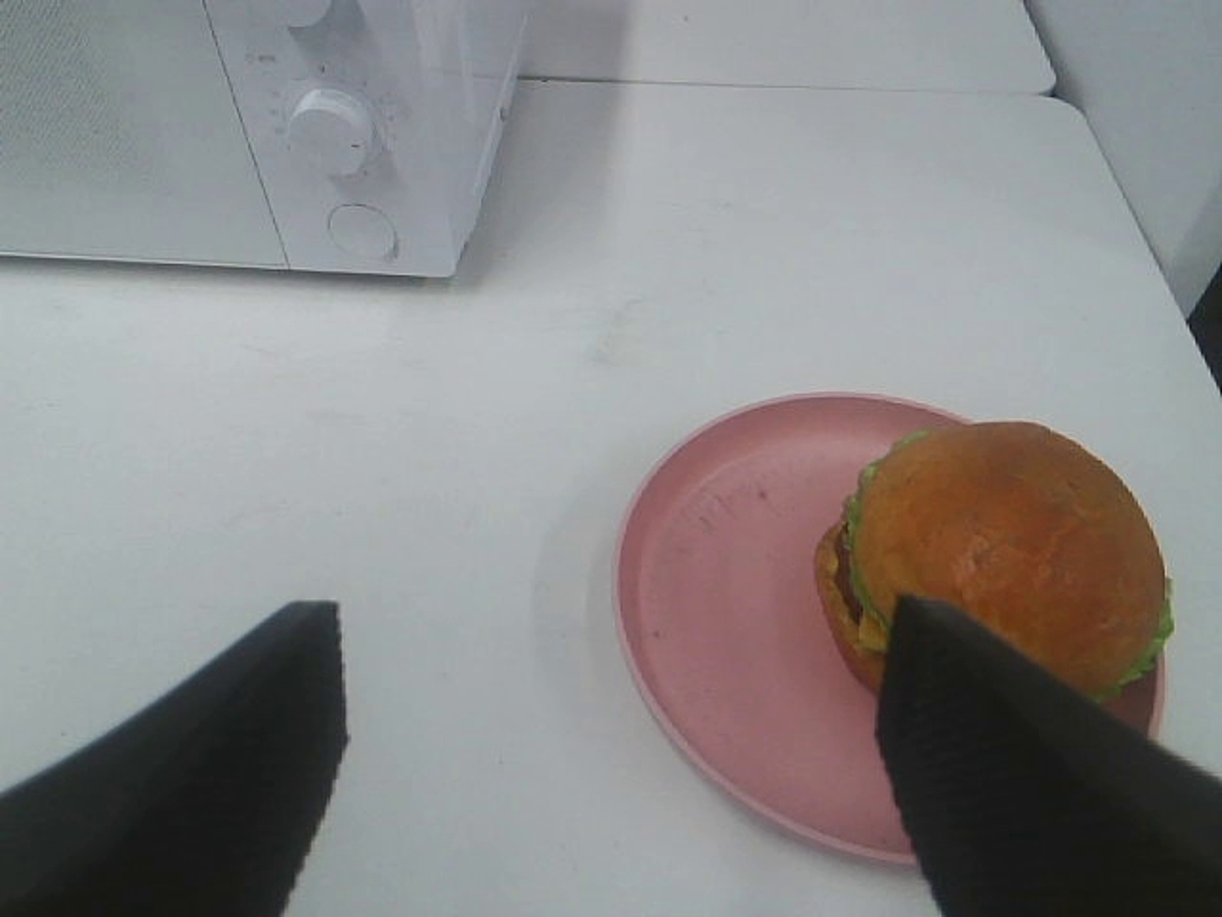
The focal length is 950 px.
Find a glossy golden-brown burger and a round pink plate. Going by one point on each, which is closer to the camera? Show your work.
Glossy golden-brown burger: at (1003, 554), depth: about 29.5 cm
Round pink plate: at (736, 575), depth: about 41.2 cm
Depths: 29.5 < 41.2
Closer: glossy golden-brown burger
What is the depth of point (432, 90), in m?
0.45
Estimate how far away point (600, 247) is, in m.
0.57
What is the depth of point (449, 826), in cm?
34.5
